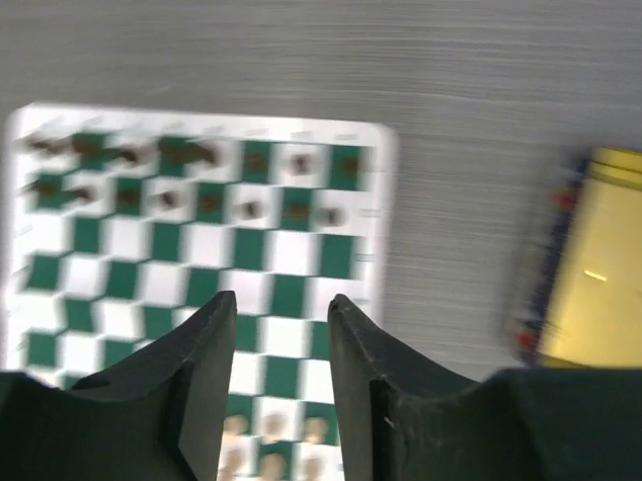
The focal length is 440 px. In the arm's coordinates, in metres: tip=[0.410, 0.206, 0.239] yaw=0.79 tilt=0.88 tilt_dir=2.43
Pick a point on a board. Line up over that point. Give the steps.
Board: pixel (174, 207)
Where the gripper would land: (307, 271)
Gap right in the picture ≈ -0.115 m
Gap up in the picture ≈ 0.056 m
Picture right, in the arm's axes = (cos(yaw), sin(yaw)) = (cos(0.79), sin(0.79)) = (0.704, 0.710)
Picture up, in the arm's axes = (-sin(yaw), cos(yaw)) = (-0.710, 0.704)
Move = gap right × picture right + gap up × picture up = -0.115 × (0.704, 0.710) + 0.056 × (-0.710, 0.704) = (-0.121, -0.042) m
Target = tip + move = (0.410, 0.206) + (-0.121, -0.042) = (0.289, 0.164) m
Distance to move = √((-0.121)² + (-0.042)²) = 0.128 m
Already lined up (within 0.02 m)? 0.128 ≥ 0.02, so no
